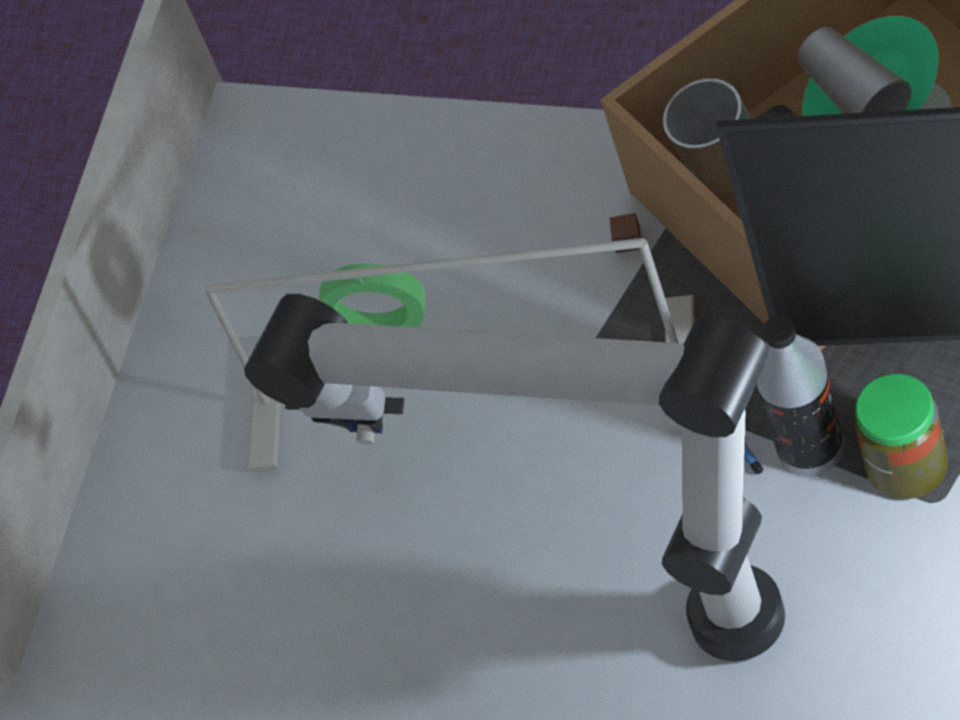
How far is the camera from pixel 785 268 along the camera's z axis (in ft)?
11.442

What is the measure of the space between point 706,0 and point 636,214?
3.236 ft

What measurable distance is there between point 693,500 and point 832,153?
0.345 m

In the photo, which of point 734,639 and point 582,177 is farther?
point 582,177

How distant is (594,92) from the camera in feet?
15.520

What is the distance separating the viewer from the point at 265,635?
3669mm

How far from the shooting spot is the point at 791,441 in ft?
11.732

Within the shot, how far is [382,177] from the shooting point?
3.950 m

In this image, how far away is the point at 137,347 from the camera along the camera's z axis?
153.47 inches

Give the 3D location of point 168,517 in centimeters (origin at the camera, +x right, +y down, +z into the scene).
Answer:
(-32.7, 16.5, 377.2)

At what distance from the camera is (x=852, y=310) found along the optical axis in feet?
11.617

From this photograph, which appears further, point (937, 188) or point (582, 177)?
point (582, 177)

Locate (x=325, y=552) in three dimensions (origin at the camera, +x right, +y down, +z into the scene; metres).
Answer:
(-0.159, 0.199, 3.706)

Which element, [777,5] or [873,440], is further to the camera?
[777,5]

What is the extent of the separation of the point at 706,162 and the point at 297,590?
61.2cm

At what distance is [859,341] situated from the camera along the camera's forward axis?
3.589 m

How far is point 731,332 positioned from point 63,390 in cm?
91.3
